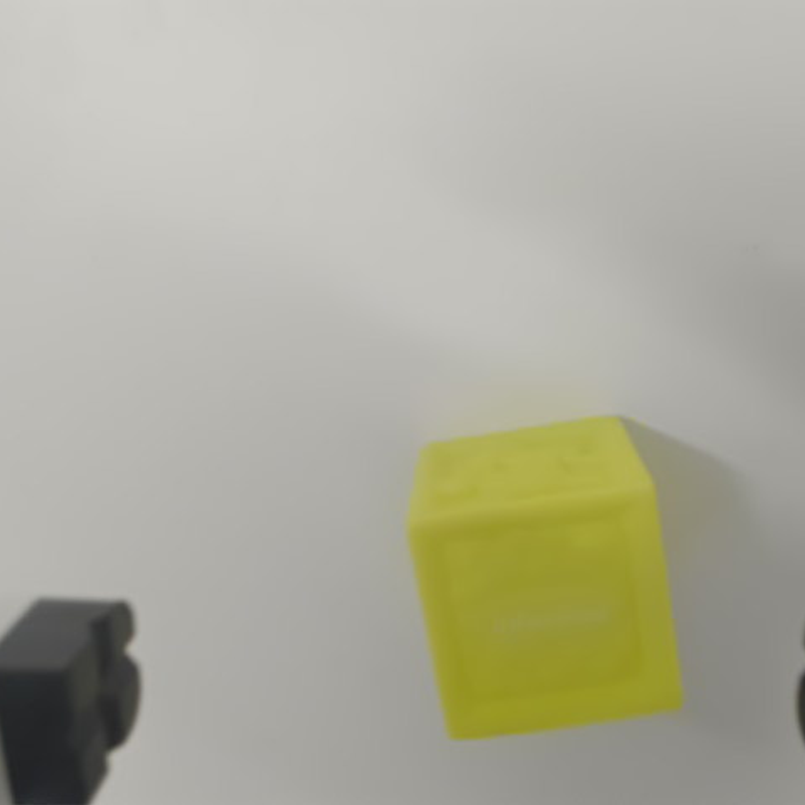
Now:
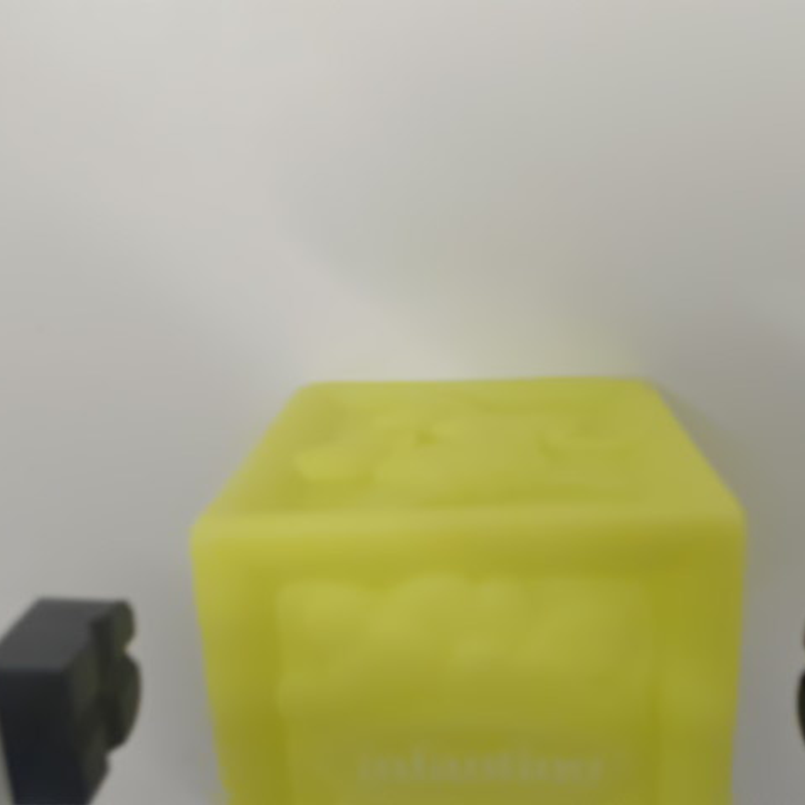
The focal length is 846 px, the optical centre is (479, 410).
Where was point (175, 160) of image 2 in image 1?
[350, 336]
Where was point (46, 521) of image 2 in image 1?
[295, 542]
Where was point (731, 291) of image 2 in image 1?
[662, 362]
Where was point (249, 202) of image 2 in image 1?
[392, 352]
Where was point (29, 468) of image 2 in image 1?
[283, 513]
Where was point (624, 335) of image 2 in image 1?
[606, 394]
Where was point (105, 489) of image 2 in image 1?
[326, 519]
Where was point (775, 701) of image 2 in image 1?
[728, 592]
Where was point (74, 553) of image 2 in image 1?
[312, 559]
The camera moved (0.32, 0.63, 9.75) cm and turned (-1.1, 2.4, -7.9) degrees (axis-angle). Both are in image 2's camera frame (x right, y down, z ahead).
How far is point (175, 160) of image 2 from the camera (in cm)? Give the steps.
Same point in image 1: (350, 336)
Lens distortion: small
Without the rotation = (350, 336) rotated by (1.1, -2.4, 7.9) degrees = (326, 299)
Shift in x = 326 - 175 = 151 px
Pixels from centre = 326 - 479 = -153 px
Depth = (focal length * move right - pixels from centre * move ahead) / shift = (846 * 0.32 - (-153) * 9.75) / 151 = (270.72 - (-1491.75)) / 151 = 1762.47 / 151 = 11.7 cm
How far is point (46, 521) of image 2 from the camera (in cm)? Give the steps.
Same point in image 1: (295, 542)
Lens distortion: small
Without the rotation = (295, 542) rotated by (1.1, -2.4, 7.9) degrees = (243, 498)
Shift in x = 243 - 46 = 197 px
Pixels from centre = 243 - 479 = -236 px
Depth = (focal length * move right - pixels from centre * move ahead) / shift = (846 * 0.32 - (-236) * 9.75) / 197 = (270.72 - (-2301)) / 197 = 2571.72 / 197 = 13.1 cm
